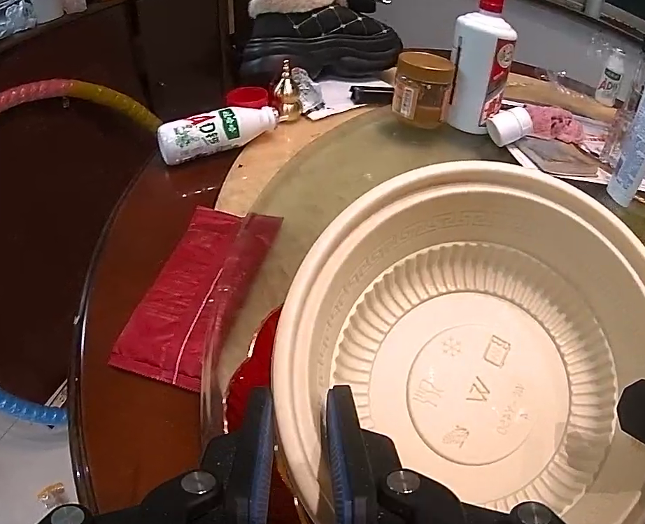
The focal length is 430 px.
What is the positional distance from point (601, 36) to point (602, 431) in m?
1.681

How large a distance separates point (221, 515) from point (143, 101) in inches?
53.83

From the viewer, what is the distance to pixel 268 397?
4.31 inches

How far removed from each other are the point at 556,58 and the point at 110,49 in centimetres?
152.7

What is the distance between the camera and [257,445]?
0.294 ft

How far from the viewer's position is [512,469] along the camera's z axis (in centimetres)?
13.8

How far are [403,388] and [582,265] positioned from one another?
0.086m

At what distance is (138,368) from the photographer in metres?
0.285

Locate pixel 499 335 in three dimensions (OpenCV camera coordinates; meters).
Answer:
(0.072, 0.029, 0.162)

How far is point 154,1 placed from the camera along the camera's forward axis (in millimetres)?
1073

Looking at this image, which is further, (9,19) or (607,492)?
(9,19)

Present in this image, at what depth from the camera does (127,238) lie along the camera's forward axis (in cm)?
39.1

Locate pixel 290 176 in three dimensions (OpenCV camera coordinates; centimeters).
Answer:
(-3.2, -8.9, 44.1)

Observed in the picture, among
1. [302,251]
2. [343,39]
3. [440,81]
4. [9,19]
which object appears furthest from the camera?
[9,19]

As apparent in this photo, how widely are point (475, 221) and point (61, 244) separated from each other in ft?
3.721

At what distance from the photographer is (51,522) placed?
56 millimetres

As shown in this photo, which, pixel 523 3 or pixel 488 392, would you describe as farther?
pixel 523 3

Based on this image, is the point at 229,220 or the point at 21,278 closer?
the point at 229,220

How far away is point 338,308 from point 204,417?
0.559ft

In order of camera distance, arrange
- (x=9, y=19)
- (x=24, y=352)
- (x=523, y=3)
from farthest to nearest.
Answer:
(x=523, y=3)
(x=24, y=352)
(x=9, y=19)

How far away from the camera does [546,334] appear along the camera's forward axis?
16.2 cm

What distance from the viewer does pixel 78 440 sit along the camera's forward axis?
0.812 feet

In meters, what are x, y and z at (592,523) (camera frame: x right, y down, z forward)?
(0.094, 0.087, 0.106)
